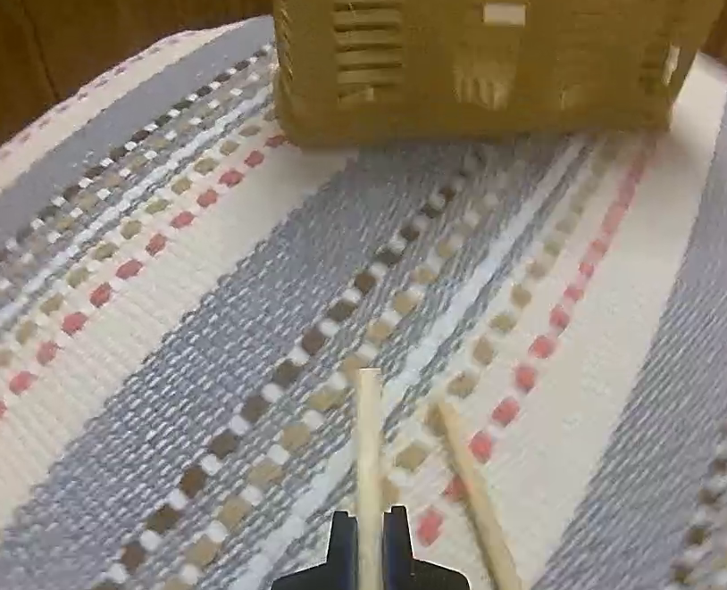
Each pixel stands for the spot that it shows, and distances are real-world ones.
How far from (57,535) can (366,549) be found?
0.253 feet

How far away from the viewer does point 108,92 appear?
22.2cm

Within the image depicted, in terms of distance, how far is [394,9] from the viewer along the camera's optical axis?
15.6cm

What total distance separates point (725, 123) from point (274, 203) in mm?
232

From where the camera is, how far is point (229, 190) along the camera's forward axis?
0.18m

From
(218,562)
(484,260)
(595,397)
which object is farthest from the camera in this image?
(484,260)

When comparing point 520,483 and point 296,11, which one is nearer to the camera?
point 520,483

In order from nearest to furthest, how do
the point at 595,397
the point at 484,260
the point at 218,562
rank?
the point at 218,562 → the point at 595,397 → the point at 484,260

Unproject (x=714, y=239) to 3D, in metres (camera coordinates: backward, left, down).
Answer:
(-0.179, -0.133, -0.027)

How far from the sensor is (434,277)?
16.0cm

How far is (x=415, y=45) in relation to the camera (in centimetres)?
16.8

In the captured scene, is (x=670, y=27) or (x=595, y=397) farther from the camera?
(x=670, y=27)

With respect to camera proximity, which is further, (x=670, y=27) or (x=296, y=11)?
(x=670, y=27)

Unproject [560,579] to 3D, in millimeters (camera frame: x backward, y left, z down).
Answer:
(-108, -46, 64)

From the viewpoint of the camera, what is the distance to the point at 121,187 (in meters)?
0.18

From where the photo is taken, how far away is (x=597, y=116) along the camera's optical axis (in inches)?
8.09

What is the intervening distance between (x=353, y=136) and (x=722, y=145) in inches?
7.04

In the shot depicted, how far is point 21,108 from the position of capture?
9.46 inches

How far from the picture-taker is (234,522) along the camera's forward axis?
0.12 metres

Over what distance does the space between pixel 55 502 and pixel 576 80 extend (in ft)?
0.72

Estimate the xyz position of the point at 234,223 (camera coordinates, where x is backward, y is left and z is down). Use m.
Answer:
(-0.171, 0.041, -0.023)

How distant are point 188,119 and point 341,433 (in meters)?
0.14
